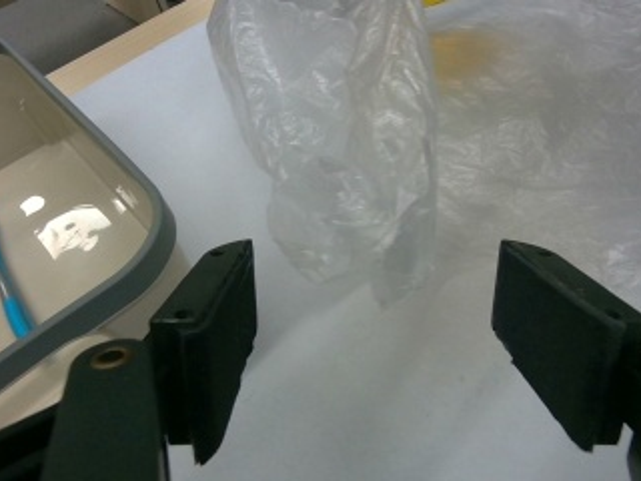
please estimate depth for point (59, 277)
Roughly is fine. Depth: 11 in.
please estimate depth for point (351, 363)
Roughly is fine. Depth: 9 in.
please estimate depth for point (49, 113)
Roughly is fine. Depth: 13 in.
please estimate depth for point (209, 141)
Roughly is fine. Depth: 14 in.
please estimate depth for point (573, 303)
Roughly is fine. Depth: 3 in.
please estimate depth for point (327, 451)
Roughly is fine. Depth: 8 in.
